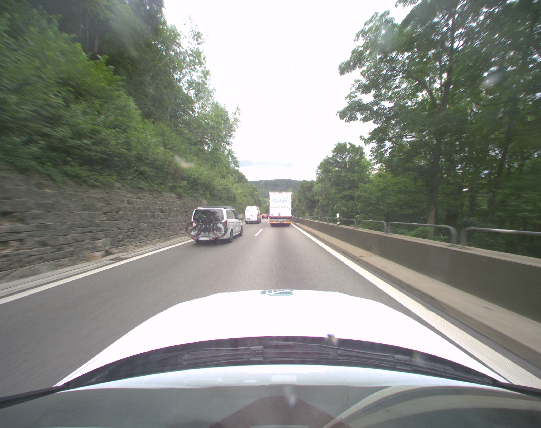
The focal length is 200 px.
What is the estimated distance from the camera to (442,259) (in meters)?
3.99

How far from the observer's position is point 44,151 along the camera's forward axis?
599 cm

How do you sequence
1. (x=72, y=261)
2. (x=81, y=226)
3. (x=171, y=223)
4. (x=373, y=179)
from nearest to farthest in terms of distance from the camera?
(x=72, y=261), (x=81, y=226), (x=171, y=223), (x=373, y=179)

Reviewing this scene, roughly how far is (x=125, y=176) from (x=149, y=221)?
2315mm

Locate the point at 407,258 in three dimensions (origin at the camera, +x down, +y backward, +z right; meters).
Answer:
(1.13, -5.08, 3.34)

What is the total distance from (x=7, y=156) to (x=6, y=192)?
99 cm

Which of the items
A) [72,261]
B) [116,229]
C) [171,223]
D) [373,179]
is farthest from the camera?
[373,179]

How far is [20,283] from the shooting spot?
454 centimetres

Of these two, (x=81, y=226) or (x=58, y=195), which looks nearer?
(x=58, y=195)

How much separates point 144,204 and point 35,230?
4767 millimetres

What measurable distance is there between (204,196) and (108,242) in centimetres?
1223

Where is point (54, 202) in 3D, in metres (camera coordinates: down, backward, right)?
(-0.29, -5.92, -6.44)

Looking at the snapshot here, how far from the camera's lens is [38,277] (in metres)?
4.92

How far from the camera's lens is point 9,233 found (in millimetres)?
4737

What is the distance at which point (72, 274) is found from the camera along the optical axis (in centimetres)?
521

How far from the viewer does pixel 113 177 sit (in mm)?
8498

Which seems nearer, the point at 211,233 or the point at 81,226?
the point at 81,226

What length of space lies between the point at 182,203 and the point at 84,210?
7.48 metres

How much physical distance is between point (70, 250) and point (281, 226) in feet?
60.9

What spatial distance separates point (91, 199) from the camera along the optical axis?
283 inches

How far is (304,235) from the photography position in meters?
13.7

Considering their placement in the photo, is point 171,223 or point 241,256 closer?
point 241,256

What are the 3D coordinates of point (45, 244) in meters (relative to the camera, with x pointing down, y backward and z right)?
(0.83, -5.44, -6.14)
